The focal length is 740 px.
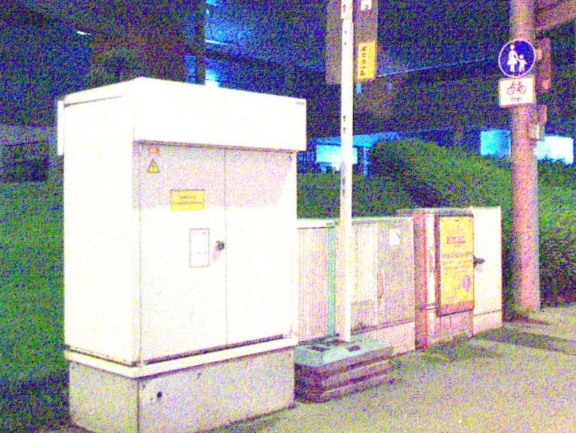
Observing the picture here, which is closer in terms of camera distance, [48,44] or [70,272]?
[70,272]

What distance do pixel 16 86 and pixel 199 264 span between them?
205 ft

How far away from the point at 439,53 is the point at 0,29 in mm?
31347

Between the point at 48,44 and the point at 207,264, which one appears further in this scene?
the point at 48,44

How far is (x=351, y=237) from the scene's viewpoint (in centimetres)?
557

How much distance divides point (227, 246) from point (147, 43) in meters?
41.9

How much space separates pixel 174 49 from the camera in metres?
45.7

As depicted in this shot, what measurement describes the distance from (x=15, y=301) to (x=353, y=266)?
115 inches

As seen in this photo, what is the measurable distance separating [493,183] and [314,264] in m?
7.41

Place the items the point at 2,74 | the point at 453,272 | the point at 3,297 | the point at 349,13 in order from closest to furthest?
the point at 349,13 → the point at 3,297 → the point at 453,272 → the point at 2,74

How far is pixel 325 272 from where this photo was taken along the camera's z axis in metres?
5.56

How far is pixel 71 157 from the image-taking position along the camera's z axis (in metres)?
4.21

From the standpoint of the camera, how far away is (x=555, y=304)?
897 cm

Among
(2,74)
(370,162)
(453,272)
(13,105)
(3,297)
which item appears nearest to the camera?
(3,297)

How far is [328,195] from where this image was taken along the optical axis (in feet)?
43.9

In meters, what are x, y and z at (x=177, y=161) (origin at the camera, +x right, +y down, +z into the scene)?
(-0.61, -0.29, 4.02)

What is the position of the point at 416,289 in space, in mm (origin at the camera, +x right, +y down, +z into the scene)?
(1111, 612, 6665)

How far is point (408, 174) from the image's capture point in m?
15.8

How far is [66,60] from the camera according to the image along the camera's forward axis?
173 ft

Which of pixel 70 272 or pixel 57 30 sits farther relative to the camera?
pixel 57 30

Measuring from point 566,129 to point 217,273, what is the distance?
189 ft

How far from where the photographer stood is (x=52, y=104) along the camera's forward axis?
5187cm

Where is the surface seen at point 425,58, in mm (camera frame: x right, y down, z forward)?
(10198, -11447, 56598)
